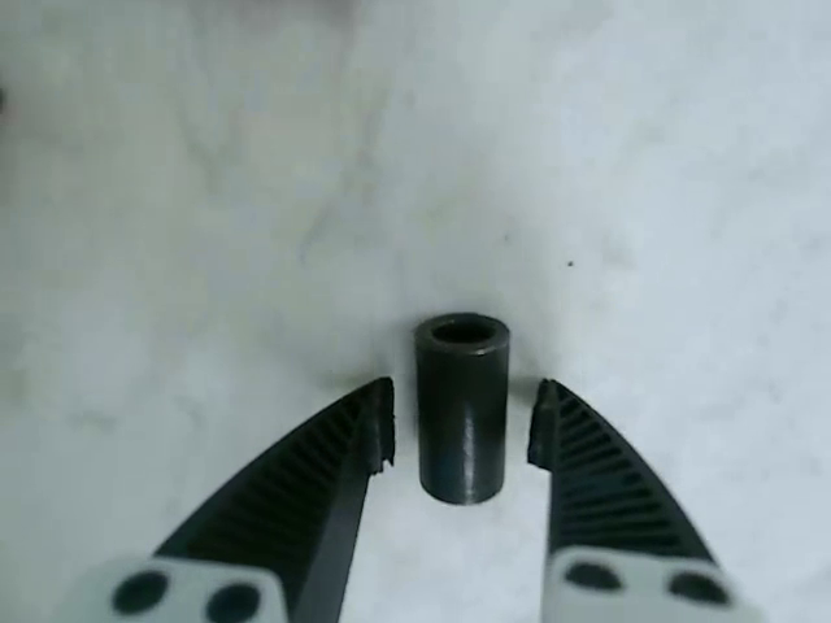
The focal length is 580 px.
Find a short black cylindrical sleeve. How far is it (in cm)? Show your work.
Pixel: (462, 378)
Opposite edges: (462, 313), (462, 504)
Size in pixels = 504 - 313 = 191 px
True size ~ 3.8 cm
Depth = focal length * true size / size in pixels = 580 * 3.8 / 191 = 11.5 cm
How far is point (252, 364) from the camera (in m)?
0.124
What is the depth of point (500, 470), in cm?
11.9
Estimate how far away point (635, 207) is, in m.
0.111
